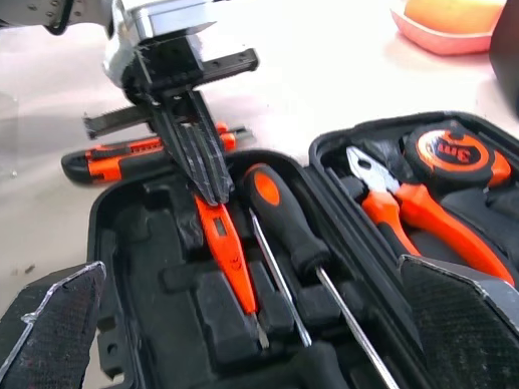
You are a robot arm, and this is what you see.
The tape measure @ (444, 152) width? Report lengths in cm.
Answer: The physical width of the tape measure @ (444, 152) comes out to 6 cm.
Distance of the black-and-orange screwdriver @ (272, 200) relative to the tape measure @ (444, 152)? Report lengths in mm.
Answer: As the crow flies, the tape measure @ (444, 152) to the black-and-orange screwdriver @ (272, 200) is 120 mm.
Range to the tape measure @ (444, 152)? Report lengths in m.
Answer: Measured from the camera, the tape measure @ (444, 152) is 0.26 m away.
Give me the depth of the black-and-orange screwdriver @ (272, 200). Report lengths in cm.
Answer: From the viewpoint of this photo, the black-and-orange screwdriver @ (272, 200) is 24 cm away.
